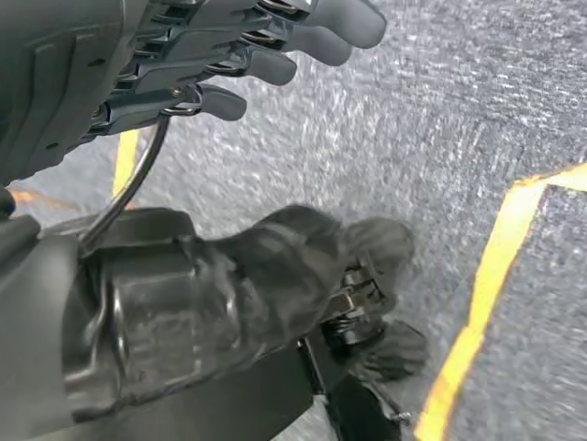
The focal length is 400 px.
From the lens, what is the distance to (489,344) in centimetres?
37.5

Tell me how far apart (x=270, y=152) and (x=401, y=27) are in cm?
18.6

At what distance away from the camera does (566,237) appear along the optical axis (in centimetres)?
34.8

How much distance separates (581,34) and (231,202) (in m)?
0.375

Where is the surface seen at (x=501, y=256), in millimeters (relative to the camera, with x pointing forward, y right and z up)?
(368, 193, -34)

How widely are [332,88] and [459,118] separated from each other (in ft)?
0.435

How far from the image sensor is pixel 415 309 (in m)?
0.400

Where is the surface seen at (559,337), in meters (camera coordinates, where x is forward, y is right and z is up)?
(0.353, 0.238, -0.104)

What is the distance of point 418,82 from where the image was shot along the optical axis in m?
0.388

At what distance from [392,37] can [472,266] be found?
9.45 inches

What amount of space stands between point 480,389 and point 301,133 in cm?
31.4

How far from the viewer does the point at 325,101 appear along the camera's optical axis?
425 mm

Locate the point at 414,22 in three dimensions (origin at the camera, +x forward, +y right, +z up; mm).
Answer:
(387, 119, 195)

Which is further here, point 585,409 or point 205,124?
point 205,124

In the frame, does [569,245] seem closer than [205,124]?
Yes

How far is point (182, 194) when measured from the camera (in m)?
0.500

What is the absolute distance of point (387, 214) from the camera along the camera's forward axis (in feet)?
1.330

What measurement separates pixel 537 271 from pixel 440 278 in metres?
0.084

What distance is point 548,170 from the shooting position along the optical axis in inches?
13.82

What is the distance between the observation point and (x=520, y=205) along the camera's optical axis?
36.0 cm
